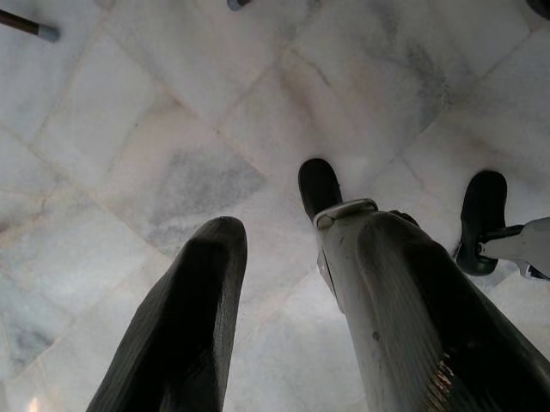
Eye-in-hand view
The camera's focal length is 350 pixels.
Camera distance of the marble floor at [155, 155]? Tell me briefly.
Looks like 66.7 cm.
Tell me how far into the scene the spot at [323, 41] sits, measured from the camera. Tell me briefly.
Somewhere near 62.7 cm.
How much distance lies between the marble floor at [155, 155] and the spot at [500, 196], point to point? Tell me briefly.
roughly 63.5 cm
